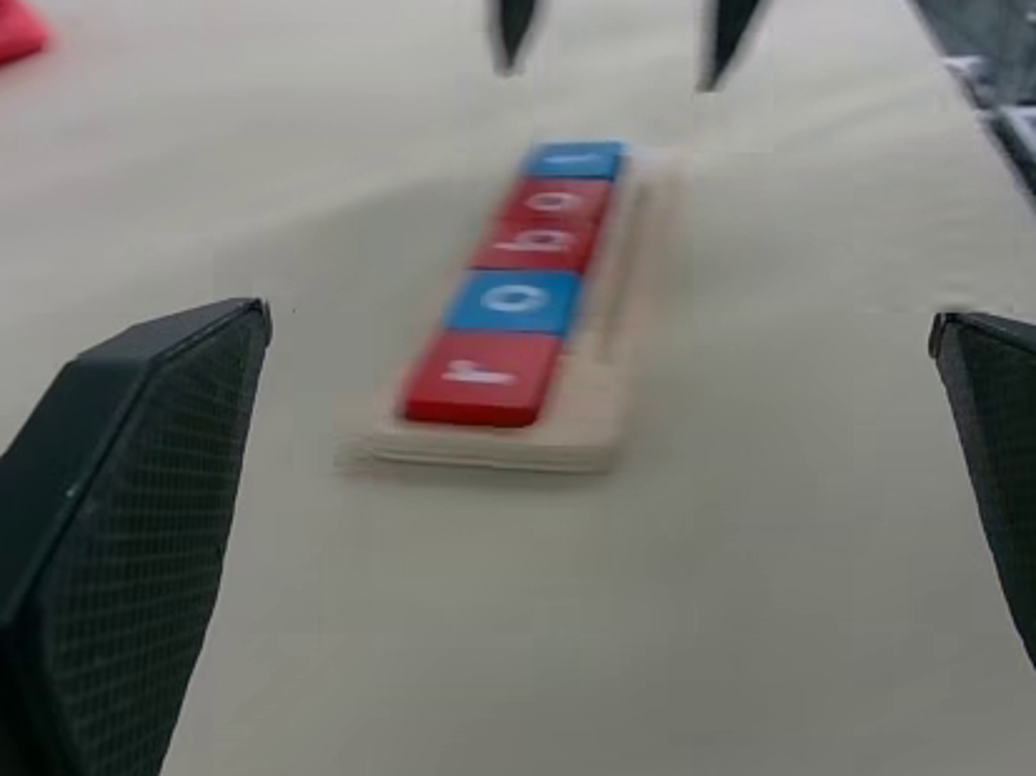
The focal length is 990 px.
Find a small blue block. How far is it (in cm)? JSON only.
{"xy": [524, 304], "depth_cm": 25.1}
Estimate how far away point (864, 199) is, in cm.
31.8
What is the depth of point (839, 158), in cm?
34.8
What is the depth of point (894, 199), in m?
0.316
